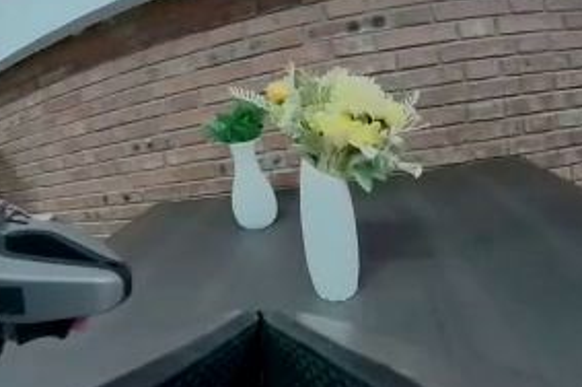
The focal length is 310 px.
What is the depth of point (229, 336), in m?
0.089
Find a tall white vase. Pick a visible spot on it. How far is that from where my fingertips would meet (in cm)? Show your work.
Where the fingertips would meet: at (244, 307), depth ≈ 10.7 cm
Tall white vase: at (325, 233), depth ≈ 39.7 cm
Ahead = object depth − fingertip depth = 39.7 − 10.7 = 29.0 cm
Right of the fingertips ≈ 8.9 cm
Down from the fingertips ≈ 4.1 cm
Distance = √(ahead² + right² + down²) = √(29.0² + 8.9² + 4.1²) = 30.6 cm
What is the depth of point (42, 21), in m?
0.887
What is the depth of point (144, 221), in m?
0.907
